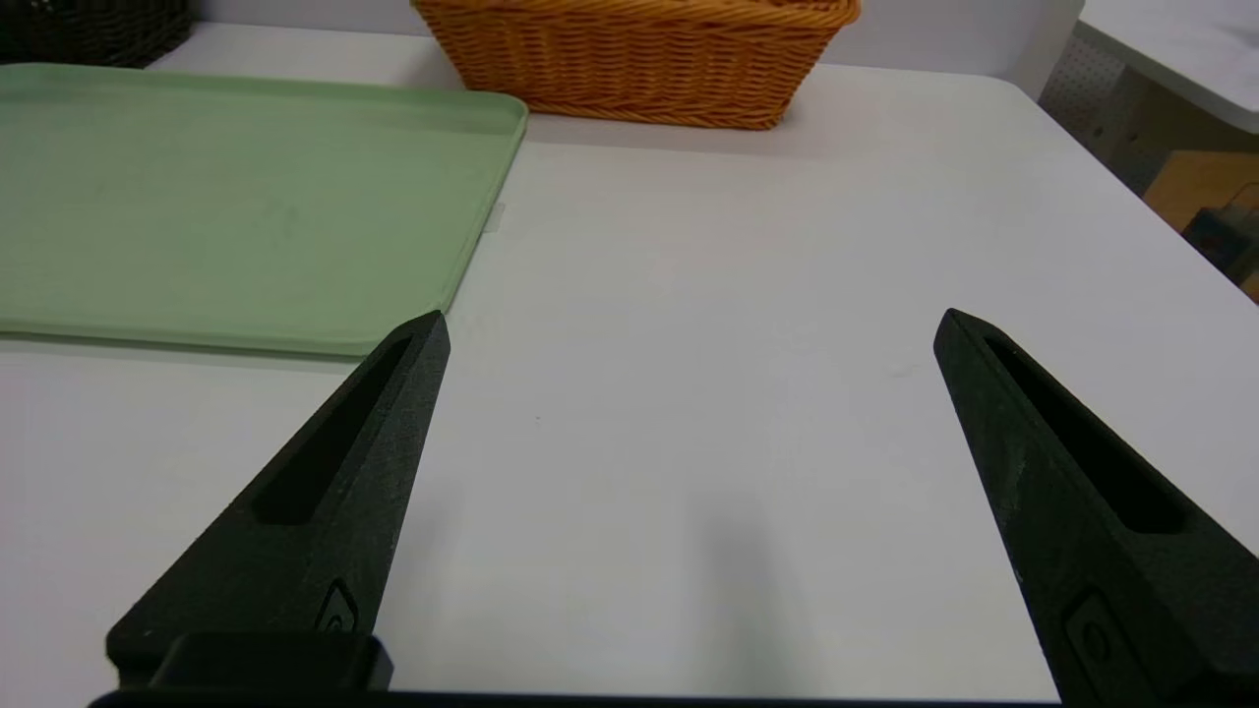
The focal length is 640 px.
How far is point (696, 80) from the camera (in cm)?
42.1
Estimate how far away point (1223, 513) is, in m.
0.228
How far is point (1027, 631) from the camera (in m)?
0.191
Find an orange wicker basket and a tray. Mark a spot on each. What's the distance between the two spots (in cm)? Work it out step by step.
Orange wicker basket: at (692, 62), depth ≈ 40.9 cm
Tray: at (242, 212), depth ≈ 33.8 cm
Gap across the image ≈ 27.1 cm
Depth gap = 40.9 − 33.8 = 7.1 cm
Total distance = √(gap across the image² + depth gap²) = √(27.1² + 7.1²) = 28.0 cm
